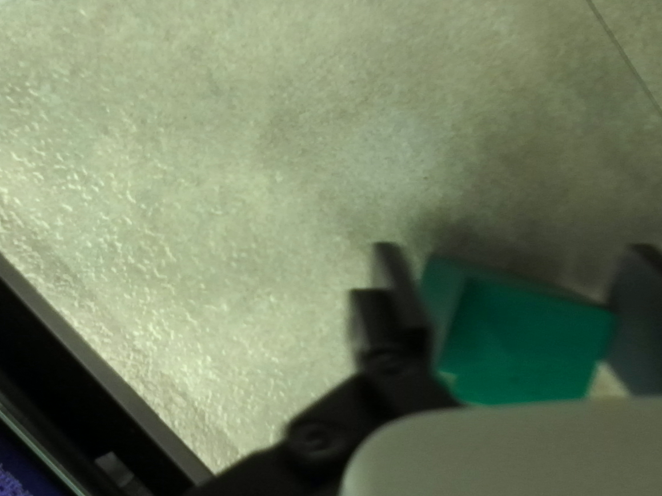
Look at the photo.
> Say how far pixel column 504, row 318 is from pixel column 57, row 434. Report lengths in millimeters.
122 mm
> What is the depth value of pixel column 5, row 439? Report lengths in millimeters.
159 mm
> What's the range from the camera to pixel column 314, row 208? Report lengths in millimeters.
176 mm
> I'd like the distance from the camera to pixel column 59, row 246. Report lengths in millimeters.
169 mm
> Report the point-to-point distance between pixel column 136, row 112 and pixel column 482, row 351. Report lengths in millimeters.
112 mm
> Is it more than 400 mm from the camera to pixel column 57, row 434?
nope
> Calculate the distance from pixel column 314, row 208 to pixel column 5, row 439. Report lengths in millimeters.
108 mm
